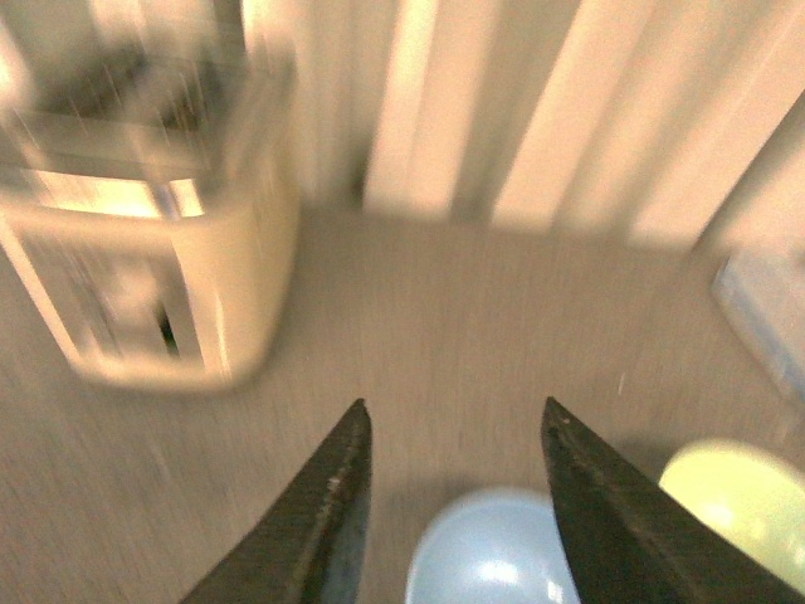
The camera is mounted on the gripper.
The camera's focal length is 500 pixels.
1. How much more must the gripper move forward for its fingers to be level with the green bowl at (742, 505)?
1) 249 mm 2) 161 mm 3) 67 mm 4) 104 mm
2
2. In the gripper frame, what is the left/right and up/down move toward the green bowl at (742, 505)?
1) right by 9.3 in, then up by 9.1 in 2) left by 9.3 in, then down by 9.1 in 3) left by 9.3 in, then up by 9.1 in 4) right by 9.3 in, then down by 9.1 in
4
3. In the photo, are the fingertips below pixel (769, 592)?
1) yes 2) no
2
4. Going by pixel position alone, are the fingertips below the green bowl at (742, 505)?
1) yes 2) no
2
